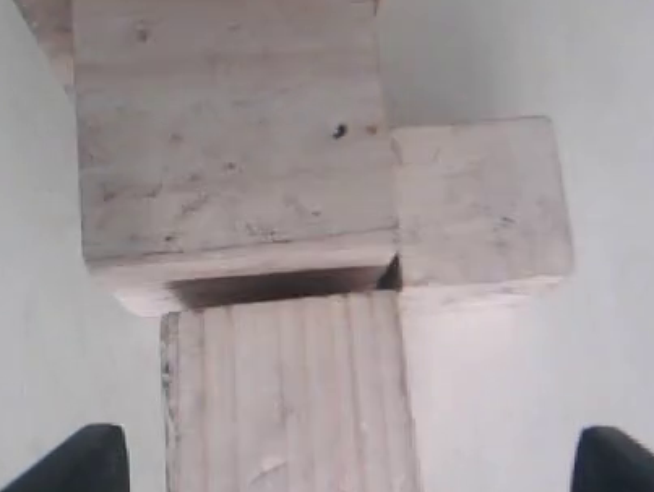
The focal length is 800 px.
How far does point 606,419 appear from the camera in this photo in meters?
0.205

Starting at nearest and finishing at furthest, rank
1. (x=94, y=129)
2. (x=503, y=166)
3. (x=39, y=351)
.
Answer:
(x=94, y=129) < (x=503, y=166) < (x=39, y=351)

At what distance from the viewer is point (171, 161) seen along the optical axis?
0.153 metres

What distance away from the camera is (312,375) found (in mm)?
157

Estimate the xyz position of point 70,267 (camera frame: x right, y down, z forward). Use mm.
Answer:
(-66, 5, 208)

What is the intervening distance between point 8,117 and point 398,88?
10.5 cm

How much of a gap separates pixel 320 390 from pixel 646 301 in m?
0.104

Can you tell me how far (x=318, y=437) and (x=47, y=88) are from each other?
0.126 meters

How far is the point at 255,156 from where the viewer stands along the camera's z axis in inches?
6.05

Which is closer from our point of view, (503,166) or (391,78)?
(503,166)

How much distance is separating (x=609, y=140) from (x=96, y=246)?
144 millimetres

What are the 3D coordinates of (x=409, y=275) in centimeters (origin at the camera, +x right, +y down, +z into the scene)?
(1.7, 0.6, 16.8)

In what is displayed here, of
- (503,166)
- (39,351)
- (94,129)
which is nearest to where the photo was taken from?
(94,129)

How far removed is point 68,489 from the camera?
0.096m

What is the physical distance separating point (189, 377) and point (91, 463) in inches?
2.10

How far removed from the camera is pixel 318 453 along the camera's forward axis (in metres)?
0.154

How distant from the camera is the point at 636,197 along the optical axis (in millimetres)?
218

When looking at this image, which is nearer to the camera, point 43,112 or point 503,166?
point 503,166

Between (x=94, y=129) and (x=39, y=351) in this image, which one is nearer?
(x=94, y=129)

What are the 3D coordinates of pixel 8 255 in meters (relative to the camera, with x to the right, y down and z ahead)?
(-0.081, 0.003, 0.208)

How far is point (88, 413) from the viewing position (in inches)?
7.88

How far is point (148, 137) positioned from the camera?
15.4 centimetres

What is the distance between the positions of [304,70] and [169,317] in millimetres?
55
